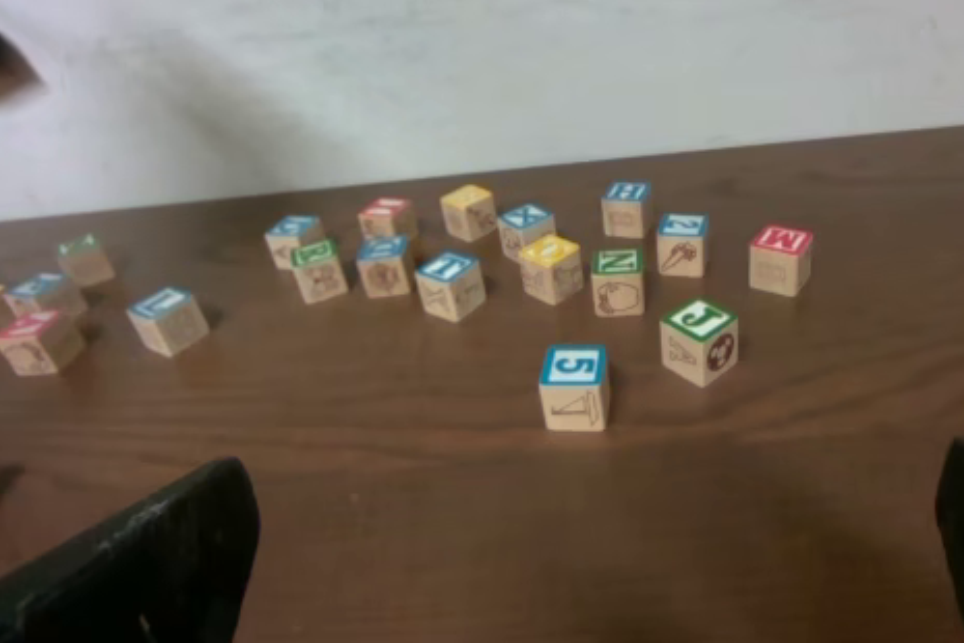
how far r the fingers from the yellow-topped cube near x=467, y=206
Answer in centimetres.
The gap is 42 cm.
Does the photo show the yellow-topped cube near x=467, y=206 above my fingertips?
Yes.
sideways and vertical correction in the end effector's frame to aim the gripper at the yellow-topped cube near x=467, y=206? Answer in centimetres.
Move the gripper 9 cm to the left and 9 cm down.
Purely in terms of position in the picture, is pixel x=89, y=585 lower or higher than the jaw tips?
Pixel x=89, y=585 is lower in the picture.
